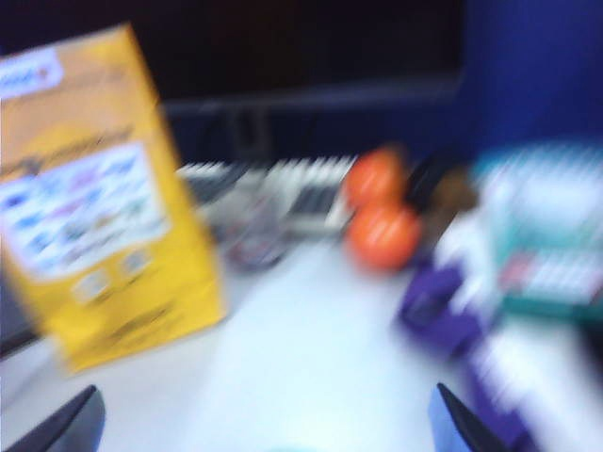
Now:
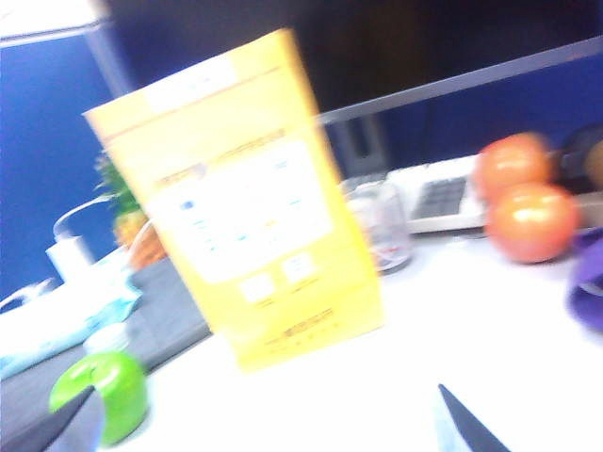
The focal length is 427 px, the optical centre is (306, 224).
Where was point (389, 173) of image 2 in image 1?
[274, 165]
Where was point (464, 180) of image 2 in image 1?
[339, 184]
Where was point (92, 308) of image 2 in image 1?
out of view
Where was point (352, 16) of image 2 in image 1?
[250, 10]
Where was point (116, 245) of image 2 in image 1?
out of view
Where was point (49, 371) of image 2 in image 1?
out of view
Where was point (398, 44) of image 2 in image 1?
[291, 49]
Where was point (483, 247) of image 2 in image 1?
[344, 250]
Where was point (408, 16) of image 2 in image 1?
[303, 24]
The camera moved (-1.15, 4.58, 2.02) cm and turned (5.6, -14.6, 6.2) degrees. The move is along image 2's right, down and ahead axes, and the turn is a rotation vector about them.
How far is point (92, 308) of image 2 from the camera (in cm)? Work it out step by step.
In image 1: out of view, so can't triangulate
Estimated depth ≈ 55.6 cm
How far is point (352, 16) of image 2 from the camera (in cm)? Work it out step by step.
In image 1: (250, 10)
Lens distortion: small
With the camera's turn undone = (250, 10) rotated by (-5.6, 14.6, -6.2) degrees = (340, 62)
Disparity in y = 62 - 16 = 46 px
Pixels from centre = 62 - 224 = -162 px
Depth = (focal length · move down - pixels from centre · move ahead) / disparity = (427 · 4.58 - (-162) · 2.02) / 46 = (1955.66 - (-327.24)) / 46 = 2282.9 / 46 = 49.6 cm
